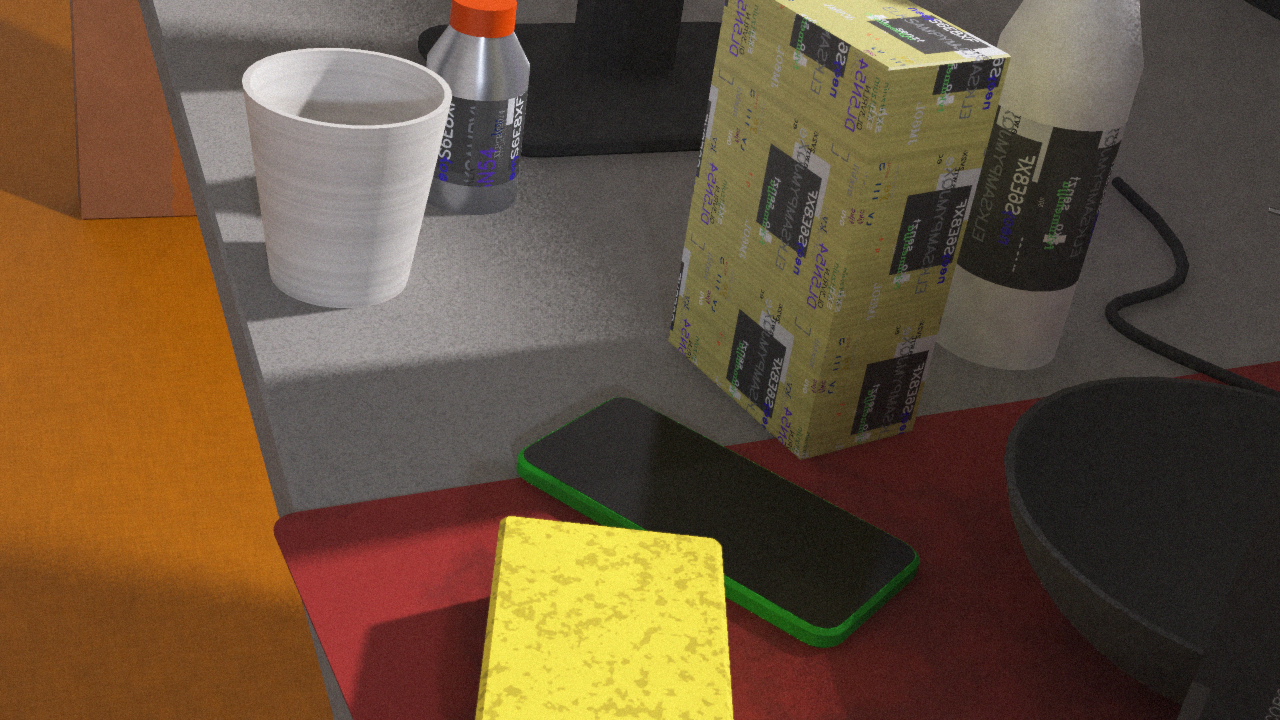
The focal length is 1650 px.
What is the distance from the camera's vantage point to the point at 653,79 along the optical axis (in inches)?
37.26

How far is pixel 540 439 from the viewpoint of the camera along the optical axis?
2.021ft

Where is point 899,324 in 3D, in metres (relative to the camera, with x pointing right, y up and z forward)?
(0.100, 0.014, 0.632)

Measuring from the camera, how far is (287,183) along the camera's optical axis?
66.3 cm

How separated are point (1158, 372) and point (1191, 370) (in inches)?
0.71

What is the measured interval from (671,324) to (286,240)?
6.48 inches

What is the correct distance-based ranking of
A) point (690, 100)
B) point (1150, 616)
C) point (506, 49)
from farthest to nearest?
point (690, 100), point (506, 49), point (1150, 616)

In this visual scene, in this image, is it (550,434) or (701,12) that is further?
(701,12)

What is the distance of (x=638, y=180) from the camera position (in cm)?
84.9

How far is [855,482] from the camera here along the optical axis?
2.082 feet

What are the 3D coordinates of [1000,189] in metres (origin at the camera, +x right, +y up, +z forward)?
(0.152, 0.072, 0.693)

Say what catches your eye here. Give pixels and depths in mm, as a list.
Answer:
- bottle [480, 108]: 761 mm
- phone [729, 501]: 598 mm

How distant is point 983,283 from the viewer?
71.4cm

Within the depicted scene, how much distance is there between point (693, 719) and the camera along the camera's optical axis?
460 mm

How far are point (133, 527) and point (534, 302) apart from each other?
1.30 meters

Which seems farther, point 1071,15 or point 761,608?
point 1071,15

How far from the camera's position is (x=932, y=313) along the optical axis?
640 millimetres

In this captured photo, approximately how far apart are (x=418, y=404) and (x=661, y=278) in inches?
6.36
